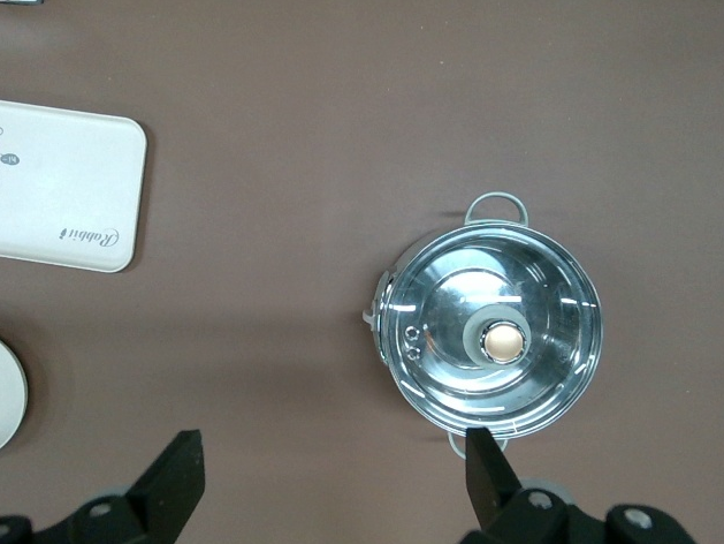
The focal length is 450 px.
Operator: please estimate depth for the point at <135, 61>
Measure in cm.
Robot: Its depth is about 63.0 cm.
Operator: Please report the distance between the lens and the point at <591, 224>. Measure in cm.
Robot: 60.7 cm, roughly.
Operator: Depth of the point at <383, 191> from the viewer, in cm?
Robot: The depth is 62.0 cm.
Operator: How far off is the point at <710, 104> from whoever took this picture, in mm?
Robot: The point at <710, 104> sits about 592 mm away.
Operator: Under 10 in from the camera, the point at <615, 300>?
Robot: nope
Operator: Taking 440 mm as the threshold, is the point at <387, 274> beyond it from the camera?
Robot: yep
